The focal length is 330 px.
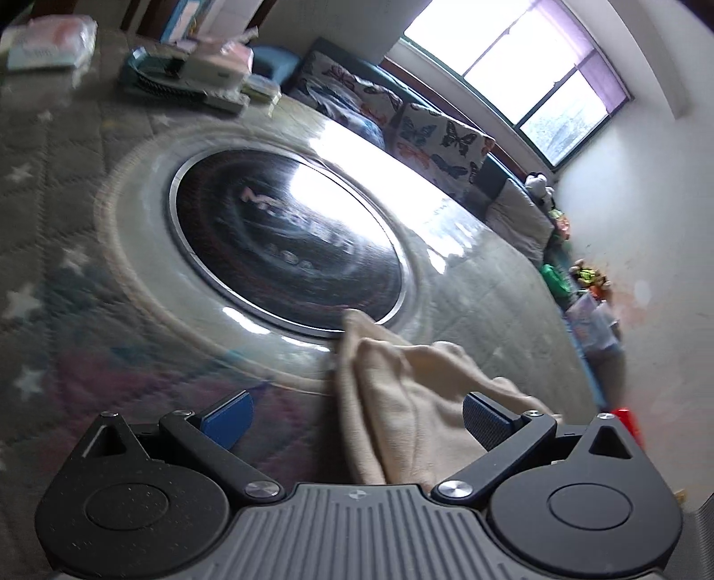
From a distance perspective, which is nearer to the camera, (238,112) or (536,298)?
(238,112)

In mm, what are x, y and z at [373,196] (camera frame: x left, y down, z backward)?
(-17, -149, -408)

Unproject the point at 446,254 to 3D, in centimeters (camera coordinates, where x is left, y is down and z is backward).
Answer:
(-11.4, -7.9, -43.0)

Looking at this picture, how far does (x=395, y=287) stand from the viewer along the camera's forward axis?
312 mm

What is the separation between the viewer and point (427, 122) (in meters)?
1.72

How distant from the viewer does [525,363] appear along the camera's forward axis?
0.39 metres

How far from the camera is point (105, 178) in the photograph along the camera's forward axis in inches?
6.93

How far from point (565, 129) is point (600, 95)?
0.59 meters

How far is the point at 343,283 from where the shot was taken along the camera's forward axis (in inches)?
10.66

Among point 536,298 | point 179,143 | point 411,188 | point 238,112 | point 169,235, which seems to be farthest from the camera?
point 536,298

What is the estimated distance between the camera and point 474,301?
15.59 inches

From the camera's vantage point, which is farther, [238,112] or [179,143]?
[238,112]

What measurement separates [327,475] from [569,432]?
124 mm

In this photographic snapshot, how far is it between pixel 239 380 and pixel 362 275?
0.16 metres

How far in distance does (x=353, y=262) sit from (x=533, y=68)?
10.379ft

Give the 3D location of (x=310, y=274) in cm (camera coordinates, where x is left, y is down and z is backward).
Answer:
(3.9, -3.0, -25.5)

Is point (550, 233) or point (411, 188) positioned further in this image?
point (550, 233)

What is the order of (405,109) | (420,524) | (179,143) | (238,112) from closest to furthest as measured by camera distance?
1. (420,524)
2. (179,143)
3. (238,112)
4. (405,109)

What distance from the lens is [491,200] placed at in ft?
7.03

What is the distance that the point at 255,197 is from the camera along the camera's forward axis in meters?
0.27

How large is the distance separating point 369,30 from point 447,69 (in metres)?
1.02

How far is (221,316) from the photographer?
0.18 meters

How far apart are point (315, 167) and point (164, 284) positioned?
0.26 metres
